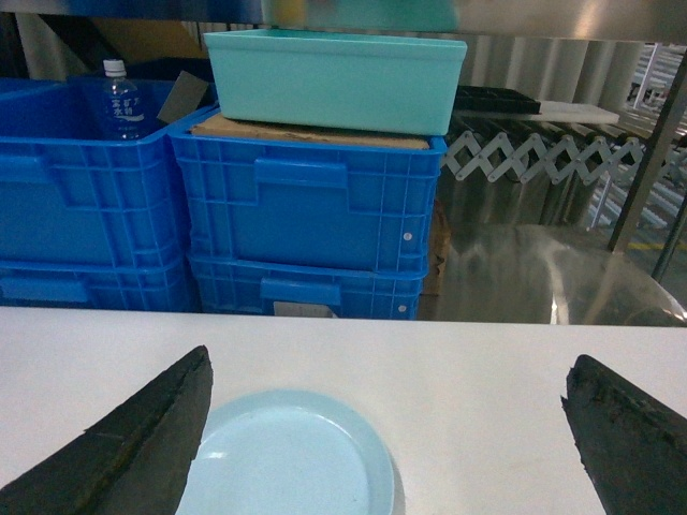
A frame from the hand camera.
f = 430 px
To reach the tray at pixel [284, 461], the hand has to go left.
Ignoring sideways offset, the tray at pixel [284, 461] is ahead of the fingertips along the approach axis by 6.1 in.
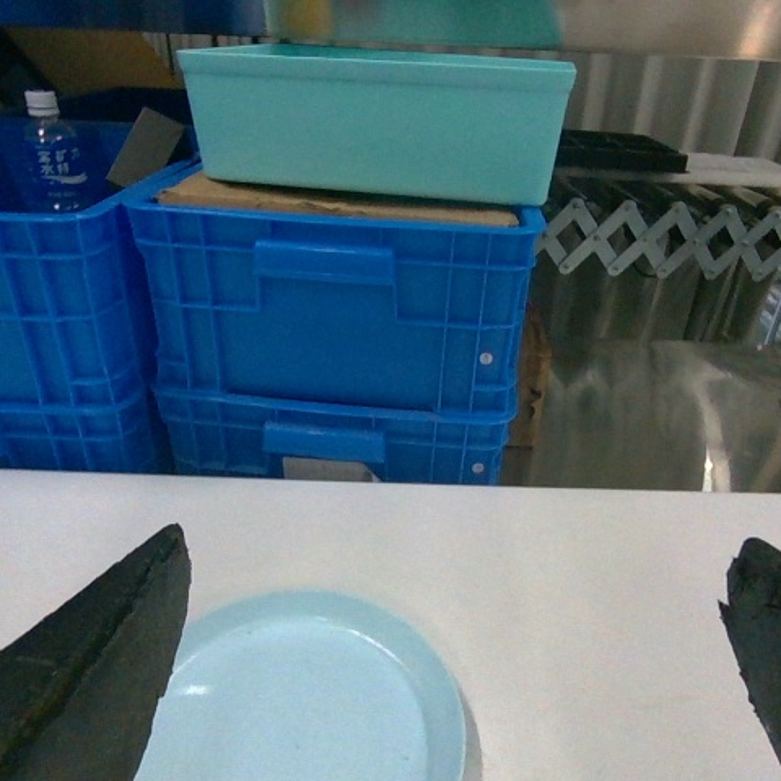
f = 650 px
To reach the blue tray, the hand has to go left.
Ignoring sideways offset, the blue tray is ahead of the fingertips along the approach axis by 6.2 in.
